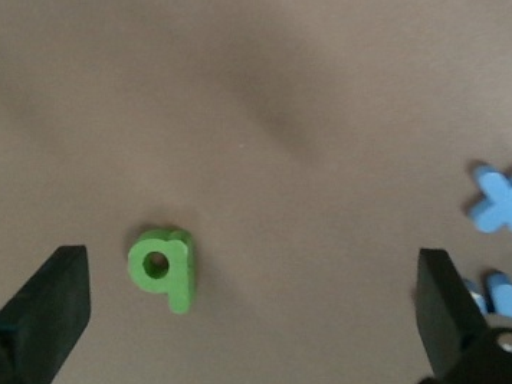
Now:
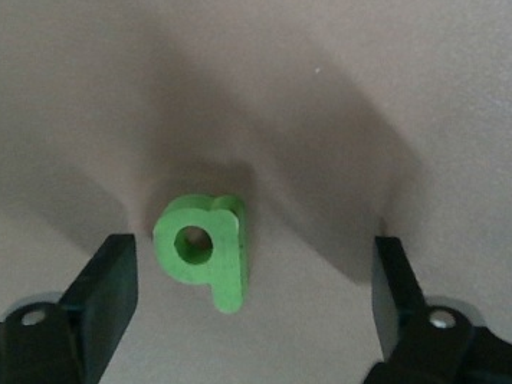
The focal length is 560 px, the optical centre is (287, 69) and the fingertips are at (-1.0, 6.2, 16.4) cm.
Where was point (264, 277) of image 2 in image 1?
[206, 288]
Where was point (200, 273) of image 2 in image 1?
[160, 285]
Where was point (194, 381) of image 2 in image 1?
[155, 368]
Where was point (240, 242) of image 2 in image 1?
[189, 262]
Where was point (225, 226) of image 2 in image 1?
[177, 251]
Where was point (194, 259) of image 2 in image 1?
[156, 275]
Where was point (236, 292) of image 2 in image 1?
[185, 299]
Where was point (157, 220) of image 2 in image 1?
[131, 248]
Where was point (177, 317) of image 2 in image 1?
[143, 318]
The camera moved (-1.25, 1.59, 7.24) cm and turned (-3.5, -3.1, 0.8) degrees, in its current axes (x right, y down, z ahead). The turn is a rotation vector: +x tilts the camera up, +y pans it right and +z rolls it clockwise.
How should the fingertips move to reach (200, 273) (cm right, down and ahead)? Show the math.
Match in image 1: (160, 285)
Lens distortion: small
With the camera's turn undone = (160, 285) rotated by (3.5, 3.1, -0.8) degrees = (197, 246)
Shift in y = 246 − 273 = -27 px
Pixels from centre = 246 − 69 = 177 px
Depth = (focal length × move down − pixels from centre × move ahead) ÷ shift = (560 × 1.59 − 177 × 7.24) ÷ (-27) = (890.4 − 1281.48) ÷ (-27) = -391.08 ÷ (-27) = 14.5 cm
Right of the camera = (x − centre x) × depth ÷ focal length = (200 − 287) × 14.5 ÷ 560 = -2.3 cm
Down from the camera = (y − centre y) × depth ÷ focal length = (273 − 69) × 14.5 ÷ 560 = 5.3 cm
Offset = (right, down, depth) − fingertips = (-2.3, 5.3, 14.5) − (-1.0, 6.2, 16.4) = (-1.3, -0.9, -1.9) cm
Between the fingers? maybe
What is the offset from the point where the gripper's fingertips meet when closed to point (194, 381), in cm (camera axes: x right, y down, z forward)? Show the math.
Match in image 1: (155, 368)
Lens distortion: small
With the camera's turn undone = (155, 368) rotated by (3.5, 3.1, -0.8) degrees = (194, 324)
Shift in y = 324 − 381 = -57 px
Pixels from centre = 324 − 69 = 255 px
Depth = (focal length × move down − pixels from centre × move ahead) ÷ shift = (560 × 1.59 − 255 × 7.24) ÷ (-57) = (890.4 − 1846.2) ÷ (-57) = -955.8 ÷ (-57) = 16.8 cm
Right of the camera = (x − centre x) × depth ÷ focal length = (194 − 287) × 16.8 ÷ 560 = -2.8 cm
Down from the camera = (y − centre y) × depth ÷ focal length = (381 − 69) × 16.8 ÷ 560 = 9.4 cm
Offset = (right, down, depth) − fingertips = (-2.8, 9.4, 16.8) − (-1.0, 6.2, 16.4) = (-1.8, 3.2, 0.4) cm
Between the fingers? no
